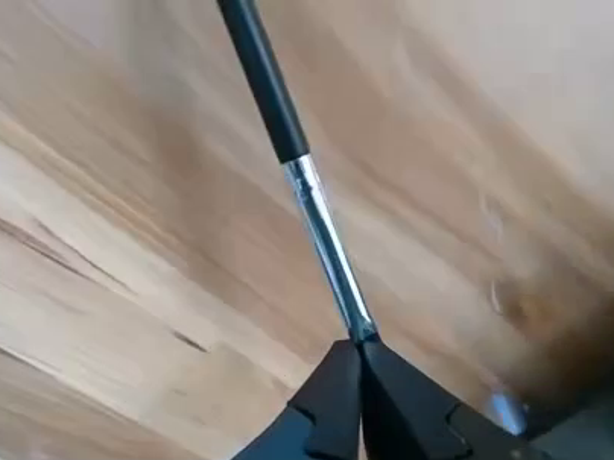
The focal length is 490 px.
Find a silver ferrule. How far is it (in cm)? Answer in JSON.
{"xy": [300, 167], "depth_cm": 10.0}
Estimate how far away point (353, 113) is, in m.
0.111
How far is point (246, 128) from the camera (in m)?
0.112
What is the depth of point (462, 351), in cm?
14.9
